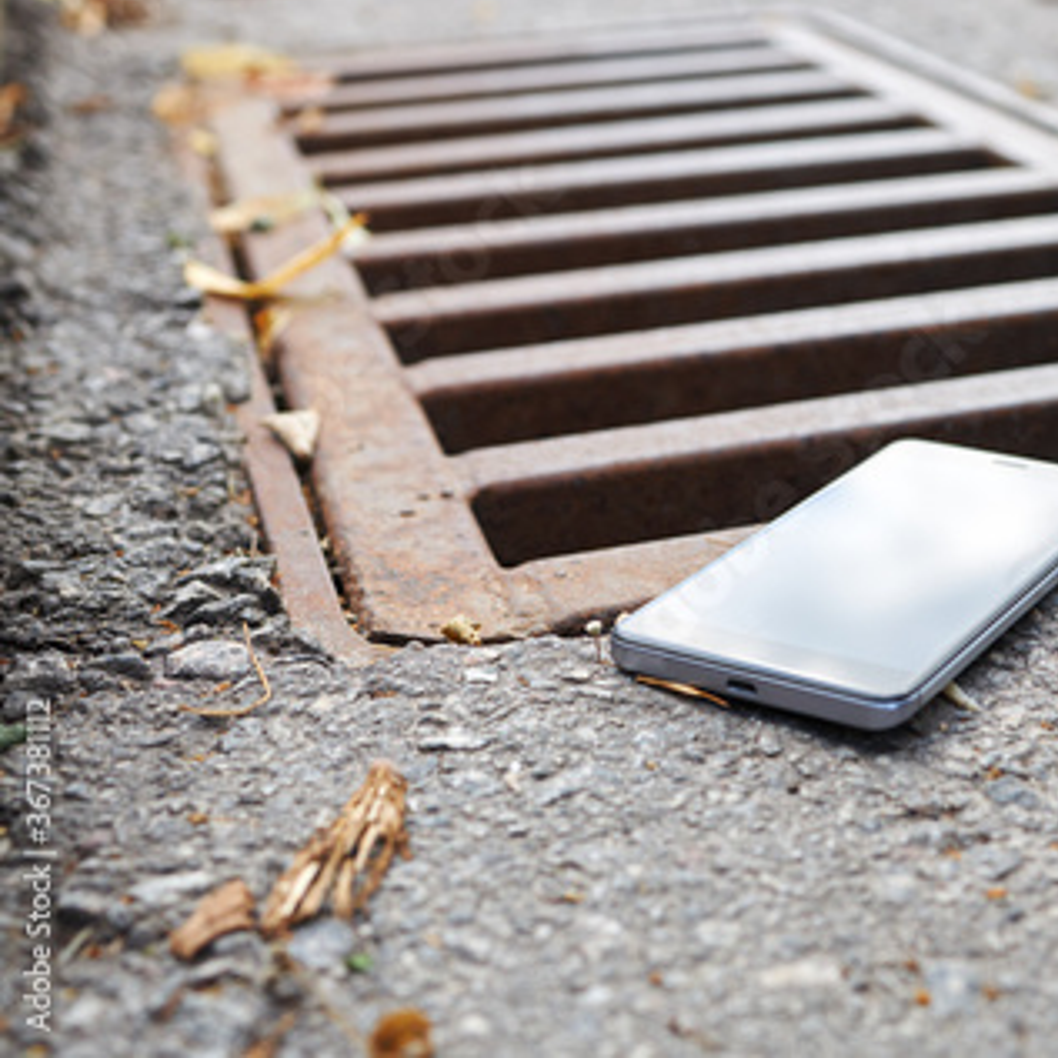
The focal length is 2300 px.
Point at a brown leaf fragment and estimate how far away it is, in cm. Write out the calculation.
Position in the image: (278, 275)
Edges: (188, 285), (362, 235)
Apparent size = √((362 - 188)² + (285 - 235)²) = 181 px
True size ≈ 6.2 cm
Distance from the camera = focal length · true size / apparent size = 2300 · 6.2 / 181 = 78.8 cm
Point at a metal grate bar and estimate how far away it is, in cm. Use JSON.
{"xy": [862, 422], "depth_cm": 67.7}
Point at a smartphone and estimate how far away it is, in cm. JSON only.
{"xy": [879, 582], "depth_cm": 57.2}
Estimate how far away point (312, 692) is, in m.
0.559
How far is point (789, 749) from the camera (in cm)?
53.8
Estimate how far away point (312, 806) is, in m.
0.520
